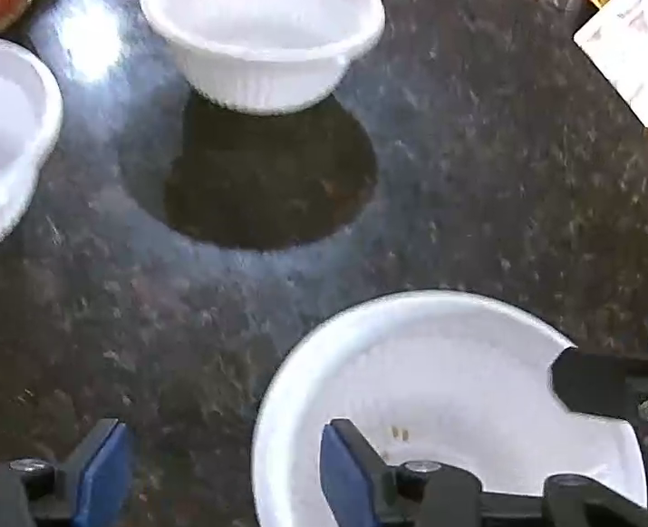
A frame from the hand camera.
1. What distance is the dark speckled granite counter at (492, 122) from the camera at? (Unit: metres) Digits only.
0.393
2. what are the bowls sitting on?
they're sitting on a dark, speckled, shiny surface.
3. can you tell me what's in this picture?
a few white bowls sit on a shiny dark speckled counter, with black and blue gripper parts showing along the bottom and right.
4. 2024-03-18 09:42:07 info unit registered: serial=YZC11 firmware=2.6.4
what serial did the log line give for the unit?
the serial is YZC11.
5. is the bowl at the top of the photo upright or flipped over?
it's upright, with its open side facing up.
